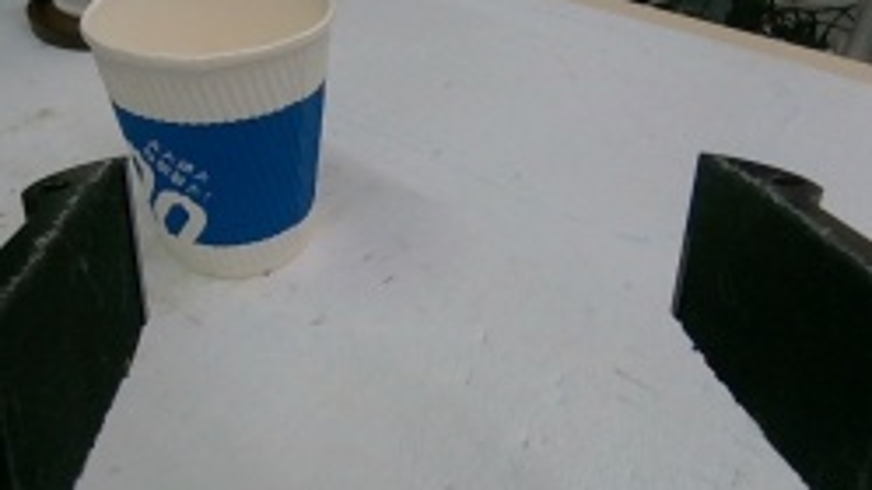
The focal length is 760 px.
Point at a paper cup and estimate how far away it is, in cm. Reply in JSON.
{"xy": [211, 15], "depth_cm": 27.3}
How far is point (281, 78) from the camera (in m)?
0.231
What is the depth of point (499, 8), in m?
0.470
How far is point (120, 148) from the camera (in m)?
0.348
